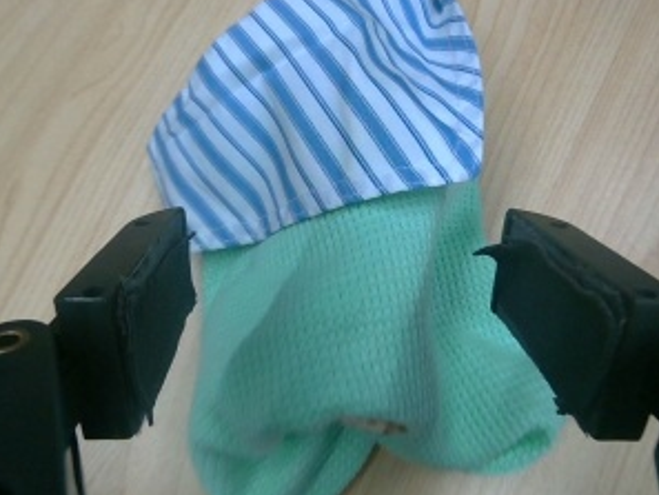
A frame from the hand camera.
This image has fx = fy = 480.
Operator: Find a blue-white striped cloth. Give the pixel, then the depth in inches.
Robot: (327, 116), 6.1 inches
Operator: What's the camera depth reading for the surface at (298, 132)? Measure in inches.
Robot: 6.2
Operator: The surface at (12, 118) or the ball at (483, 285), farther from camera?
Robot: Ball not found
